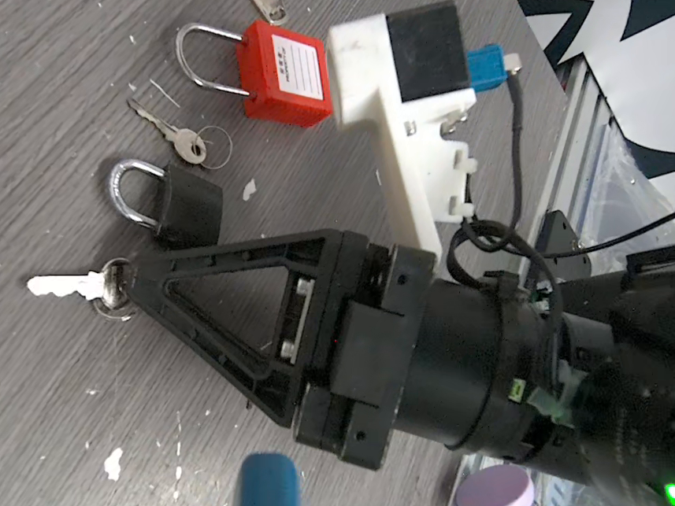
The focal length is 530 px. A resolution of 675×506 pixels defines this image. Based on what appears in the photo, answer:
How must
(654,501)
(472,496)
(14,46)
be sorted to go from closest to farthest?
(654,501), (14,46), (472,496)

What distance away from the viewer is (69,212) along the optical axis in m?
0.197

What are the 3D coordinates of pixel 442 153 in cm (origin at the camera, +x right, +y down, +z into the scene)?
(3.7, -3.3, 20.9)

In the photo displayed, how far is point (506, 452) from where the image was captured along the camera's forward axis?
0.189 meters

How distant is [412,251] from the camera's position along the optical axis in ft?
0.522

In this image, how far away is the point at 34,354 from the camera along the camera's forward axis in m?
0.174

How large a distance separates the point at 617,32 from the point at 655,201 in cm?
17.8

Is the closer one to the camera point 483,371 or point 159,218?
point 483,371

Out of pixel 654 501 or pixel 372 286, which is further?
pixel 372 286

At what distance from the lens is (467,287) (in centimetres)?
20.3

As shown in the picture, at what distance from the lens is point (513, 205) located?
45.8cm

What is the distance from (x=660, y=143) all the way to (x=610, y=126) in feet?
0.208

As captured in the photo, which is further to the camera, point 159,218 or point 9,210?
point 159,218

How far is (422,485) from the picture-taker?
0.311 m

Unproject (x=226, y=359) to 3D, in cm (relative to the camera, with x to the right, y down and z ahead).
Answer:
(-4.1, 3.6, 18.5)

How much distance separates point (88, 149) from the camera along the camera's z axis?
0.209 meters

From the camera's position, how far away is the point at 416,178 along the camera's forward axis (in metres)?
0.189

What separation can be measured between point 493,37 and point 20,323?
1.453 ft

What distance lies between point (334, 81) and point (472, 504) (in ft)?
0.789

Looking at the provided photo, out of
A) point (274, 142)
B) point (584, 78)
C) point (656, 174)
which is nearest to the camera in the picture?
point (274, 142)

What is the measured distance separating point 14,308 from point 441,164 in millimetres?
163

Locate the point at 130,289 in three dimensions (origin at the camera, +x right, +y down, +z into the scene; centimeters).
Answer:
(-7.8, 1.3, 18.8)

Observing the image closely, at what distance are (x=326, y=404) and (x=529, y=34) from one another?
1.577ft
